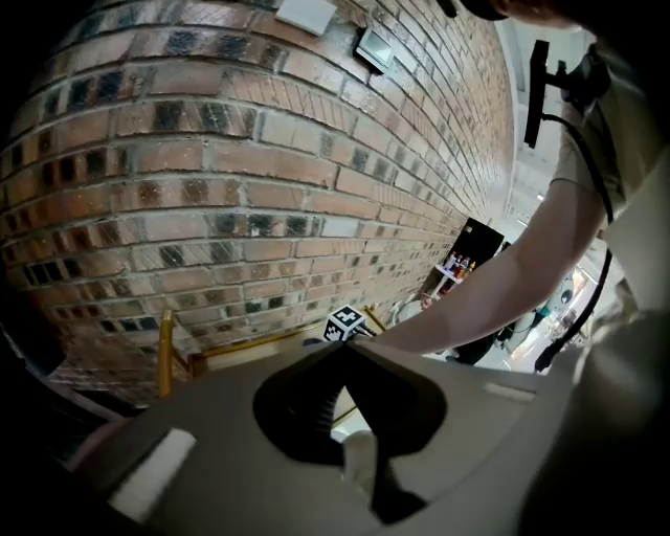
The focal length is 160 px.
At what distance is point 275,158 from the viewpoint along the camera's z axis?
23.5cm

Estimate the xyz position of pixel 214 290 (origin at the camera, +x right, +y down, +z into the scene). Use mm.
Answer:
(-283, 55, 310)

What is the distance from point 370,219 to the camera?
45.8 cm

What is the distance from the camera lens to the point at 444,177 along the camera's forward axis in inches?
21.38

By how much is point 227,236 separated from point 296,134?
0.744 feet

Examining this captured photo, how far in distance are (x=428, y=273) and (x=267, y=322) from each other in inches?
49.08

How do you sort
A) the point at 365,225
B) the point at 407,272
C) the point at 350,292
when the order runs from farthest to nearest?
the point at 407,272, the point at 350,292, the point at 365,225

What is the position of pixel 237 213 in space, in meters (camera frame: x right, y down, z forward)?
(-0.183, -0.099, 0.254)

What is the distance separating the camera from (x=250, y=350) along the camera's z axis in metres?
0.381

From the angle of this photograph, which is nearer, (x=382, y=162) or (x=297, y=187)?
(x=297, y=187)

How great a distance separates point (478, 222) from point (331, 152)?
1.373 m

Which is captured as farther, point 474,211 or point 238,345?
point 474,211

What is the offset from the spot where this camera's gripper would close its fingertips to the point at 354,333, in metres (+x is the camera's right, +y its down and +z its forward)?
(0.030, 0.093, 0.221)

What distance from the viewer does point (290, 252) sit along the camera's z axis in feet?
1.230

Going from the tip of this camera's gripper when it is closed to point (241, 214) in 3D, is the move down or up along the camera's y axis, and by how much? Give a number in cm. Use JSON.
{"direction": "up", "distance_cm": 15.2}

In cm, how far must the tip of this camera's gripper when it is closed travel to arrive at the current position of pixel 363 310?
57.0

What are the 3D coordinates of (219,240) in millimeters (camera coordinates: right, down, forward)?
(-226, -51, 261)

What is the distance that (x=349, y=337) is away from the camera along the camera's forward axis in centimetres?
32.3

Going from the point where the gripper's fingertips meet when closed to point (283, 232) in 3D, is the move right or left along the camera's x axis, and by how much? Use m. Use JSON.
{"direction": "left", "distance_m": 0.126}

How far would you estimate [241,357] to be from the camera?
0.355 meters

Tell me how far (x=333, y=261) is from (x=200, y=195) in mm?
366

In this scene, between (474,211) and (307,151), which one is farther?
(474,211)

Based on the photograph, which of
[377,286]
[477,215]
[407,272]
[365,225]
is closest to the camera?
[365,225]

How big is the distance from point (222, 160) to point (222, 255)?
18.1cm

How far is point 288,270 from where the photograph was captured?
0.403 meters

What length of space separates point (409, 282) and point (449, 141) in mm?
849

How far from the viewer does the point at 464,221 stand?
104.4 centimetres
